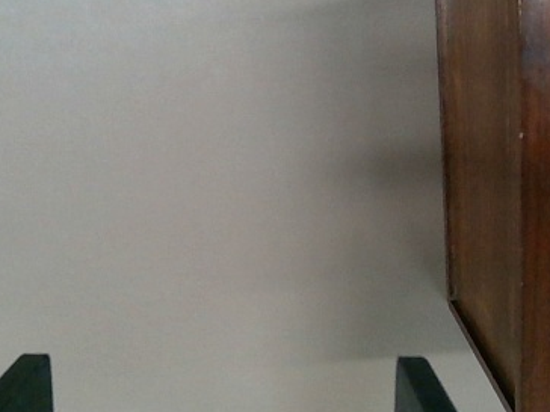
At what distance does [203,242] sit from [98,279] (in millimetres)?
127

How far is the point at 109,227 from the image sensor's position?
0.634 m

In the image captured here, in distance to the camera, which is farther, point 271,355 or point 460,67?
point 271,355

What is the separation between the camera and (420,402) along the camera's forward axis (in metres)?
0.130

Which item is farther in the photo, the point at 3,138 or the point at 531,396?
the point at 3,138

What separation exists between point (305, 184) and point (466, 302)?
0.642ft

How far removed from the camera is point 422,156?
0.599m

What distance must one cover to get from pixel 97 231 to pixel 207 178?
0.137m

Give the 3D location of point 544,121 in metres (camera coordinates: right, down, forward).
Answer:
(0.172, -0.054, 0.374)

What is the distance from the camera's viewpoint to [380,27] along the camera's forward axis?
0.560 meters

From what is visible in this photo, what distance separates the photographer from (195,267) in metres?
0.646

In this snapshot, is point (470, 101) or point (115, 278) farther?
point (115, 278)

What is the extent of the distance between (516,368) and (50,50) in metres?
0.507

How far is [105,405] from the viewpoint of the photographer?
706 millimetres

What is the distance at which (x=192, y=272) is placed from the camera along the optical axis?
0.648 m

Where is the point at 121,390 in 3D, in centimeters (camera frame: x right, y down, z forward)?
(-18.1, 21.6, 69.9)

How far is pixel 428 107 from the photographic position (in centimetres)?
58.3

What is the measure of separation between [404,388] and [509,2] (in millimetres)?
301

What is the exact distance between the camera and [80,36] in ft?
1.873

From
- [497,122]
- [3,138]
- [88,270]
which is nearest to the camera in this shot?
[497,122]

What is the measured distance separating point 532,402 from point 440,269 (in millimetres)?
213

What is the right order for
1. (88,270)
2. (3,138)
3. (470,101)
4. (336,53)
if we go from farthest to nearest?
(88,270)
(3,138)
(336,53)
(470,101)

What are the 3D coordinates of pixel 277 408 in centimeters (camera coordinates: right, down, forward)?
(0.2, 23.5, 70.0)
